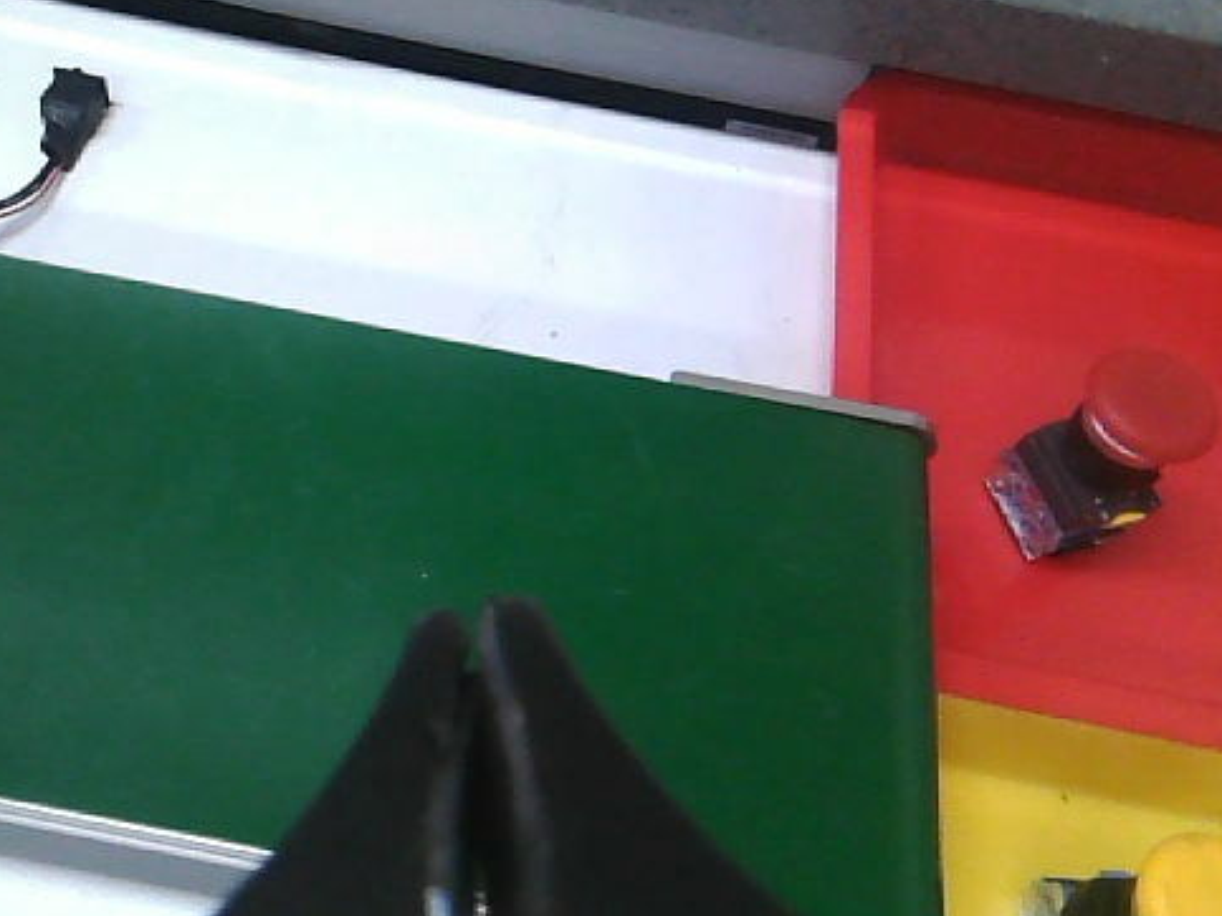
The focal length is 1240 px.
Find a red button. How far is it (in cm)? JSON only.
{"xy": [1149, 418], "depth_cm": 36.4}
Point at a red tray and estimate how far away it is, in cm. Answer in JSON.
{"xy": [1020, 236], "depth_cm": 50.0}
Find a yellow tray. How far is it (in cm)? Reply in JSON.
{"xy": [1043, 798], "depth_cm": 37.7}
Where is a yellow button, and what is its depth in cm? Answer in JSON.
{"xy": [1208, 912], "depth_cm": 29.0}
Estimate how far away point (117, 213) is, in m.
0.467
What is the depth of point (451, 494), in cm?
34.0
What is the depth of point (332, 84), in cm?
51.5
